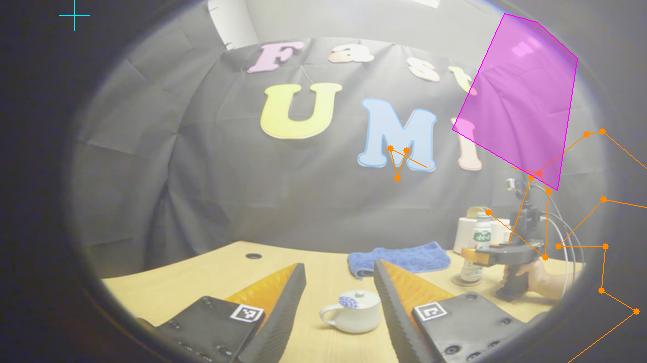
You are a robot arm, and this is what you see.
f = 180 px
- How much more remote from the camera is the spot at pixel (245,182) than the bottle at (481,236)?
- 15.8 inches.
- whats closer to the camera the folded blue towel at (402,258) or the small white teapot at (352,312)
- The small white teapot.
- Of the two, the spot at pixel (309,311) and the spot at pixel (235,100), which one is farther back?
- The spot at pixel (235,100).
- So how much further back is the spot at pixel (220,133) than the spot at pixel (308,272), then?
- 8.2 inches.
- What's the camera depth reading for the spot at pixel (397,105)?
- 27.4 inches.
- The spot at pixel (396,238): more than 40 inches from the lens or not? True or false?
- False.
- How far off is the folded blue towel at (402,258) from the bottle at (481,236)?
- 11.3 inches.
